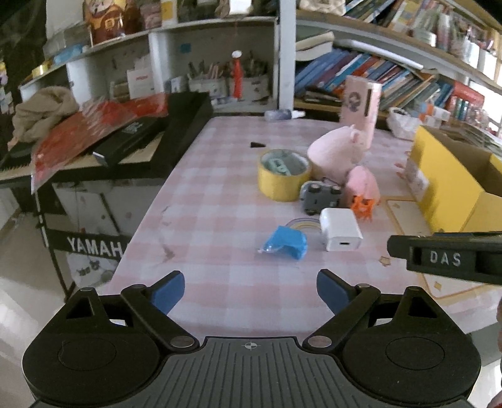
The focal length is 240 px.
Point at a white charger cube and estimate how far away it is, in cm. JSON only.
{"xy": [342, 234], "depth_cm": 26.1}
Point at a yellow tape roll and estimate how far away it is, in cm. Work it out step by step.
Pixel: (281, 186)
Endpoints: (258, 175), (310, 175)
Apparent size = 310 - 258 = 52 px
Physical size ≈ 7.7 cm
Depth = focal length × physical size / apparent size = 240 × 7.7 / 52 = 35.5 cm
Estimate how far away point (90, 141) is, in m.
0.475
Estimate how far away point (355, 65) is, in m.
0.582
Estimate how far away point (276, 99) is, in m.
0.660
